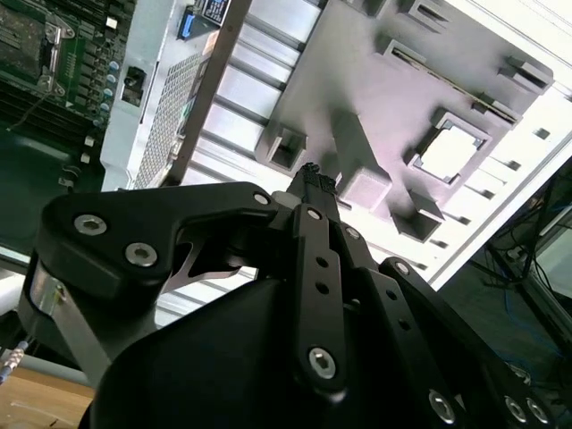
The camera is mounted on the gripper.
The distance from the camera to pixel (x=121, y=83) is one hundred eighty-three millimetres.
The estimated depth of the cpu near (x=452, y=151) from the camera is three hundred fifty millimetres.
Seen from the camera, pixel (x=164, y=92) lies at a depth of two hundred fifteen millimetres.
